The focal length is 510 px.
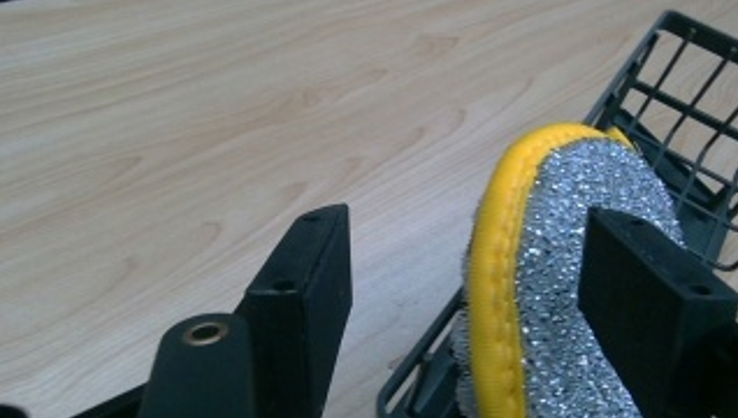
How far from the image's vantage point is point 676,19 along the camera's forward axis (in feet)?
0.734

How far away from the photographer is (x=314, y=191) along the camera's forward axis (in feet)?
0.935

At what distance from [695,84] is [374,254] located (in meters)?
0.286

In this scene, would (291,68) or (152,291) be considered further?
(291,68)

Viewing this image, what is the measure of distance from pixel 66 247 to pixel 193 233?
5.9 centimetres

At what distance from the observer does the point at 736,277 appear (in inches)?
10.32

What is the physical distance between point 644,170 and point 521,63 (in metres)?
0.243

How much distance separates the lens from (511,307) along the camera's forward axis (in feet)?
0.358

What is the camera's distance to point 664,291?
6.9 cm

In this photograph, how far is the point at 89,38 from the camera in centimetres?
34.9

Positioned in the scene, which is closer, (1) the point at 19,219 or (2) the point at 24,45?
(1) the point at 19,219

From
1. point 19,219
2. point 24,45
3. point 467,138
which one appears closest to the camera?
point 19,219

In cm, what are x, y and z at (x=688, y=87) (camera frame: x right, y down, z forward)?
(23.9, -9.1, 35.5)

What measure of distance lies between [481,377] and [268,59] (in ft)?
0.951

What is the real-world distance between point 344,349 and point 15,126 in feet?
0.747

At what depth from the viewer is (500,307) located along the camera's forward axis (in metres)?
0.109

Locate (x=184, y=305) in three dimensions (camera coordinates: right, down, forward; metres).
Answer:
(-0.085, 0.045, 0.243)

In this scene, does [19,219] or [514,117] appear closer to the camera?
[19,219]

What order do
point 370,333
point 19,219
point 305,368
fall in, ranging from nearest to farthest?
point 305,368 < point 370,333 < point 19,219

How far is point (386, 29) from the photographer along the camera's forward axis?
14.71 inches

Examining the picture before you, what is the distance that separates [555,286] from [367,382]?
0.143 metres

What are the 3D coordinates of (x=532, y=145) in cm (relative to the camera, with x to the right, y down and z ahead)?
(4.3, -1.7, 12.8)

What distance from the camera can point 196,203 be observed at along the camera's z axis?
27.7cm
